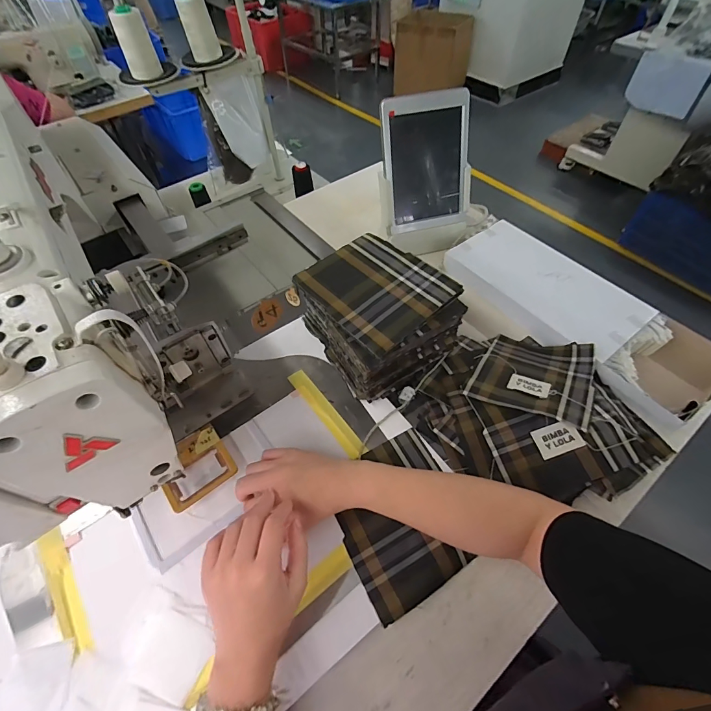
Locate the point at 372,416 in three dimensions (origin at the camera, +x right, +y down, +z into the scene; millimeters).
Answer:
(22, 83, 502)

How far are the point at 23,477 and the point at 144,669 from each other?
9.26 inches

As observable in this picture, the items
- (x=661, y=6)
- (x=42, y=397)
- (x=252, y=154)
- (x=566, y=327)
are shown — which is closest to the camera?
(x=42, y=397)

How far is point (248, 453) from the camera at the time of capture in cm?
47.4

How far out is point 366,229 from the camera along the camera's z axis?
72.5cm

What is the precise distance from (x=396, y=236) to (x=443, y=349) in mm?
255

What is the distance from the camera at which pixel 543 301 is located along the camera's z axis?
1.923 feet

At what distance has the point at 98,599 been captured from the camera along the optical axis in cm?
39.1

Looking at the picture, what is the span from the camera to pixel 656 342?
549 millimetres

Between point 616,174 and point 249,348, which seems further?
point 616,174

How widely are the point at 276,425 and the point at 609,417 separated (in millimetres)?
411

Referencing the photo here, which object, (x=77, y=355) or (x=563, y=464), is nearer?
(x=77, y=355)

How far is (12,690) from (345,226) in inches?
30.01

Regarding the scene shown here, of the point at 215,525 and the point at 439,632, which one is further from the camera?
the point at 215,525

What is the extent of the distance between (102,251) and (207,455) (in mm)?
690

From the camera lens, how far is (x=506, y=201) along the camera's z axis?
6.848 feet

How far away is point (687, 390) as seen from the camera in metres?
0.53

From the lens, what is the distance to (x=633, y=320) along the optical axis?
0.56 m

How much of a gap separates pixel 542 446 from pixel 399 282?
26.3 centimetres

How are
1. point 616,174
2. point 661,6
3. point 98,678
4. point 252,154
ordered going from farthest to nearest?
point 616,174, point 661,6, point 252,154, point 98,678

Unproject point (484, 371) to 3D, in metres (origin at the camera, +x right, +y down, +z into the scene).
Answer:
(0.182, 0.022, 0.523)

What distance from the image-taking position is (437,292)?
1.532ft

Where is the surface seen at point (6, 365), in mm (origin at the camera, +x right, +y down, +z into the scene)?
(-223, 6, 237)
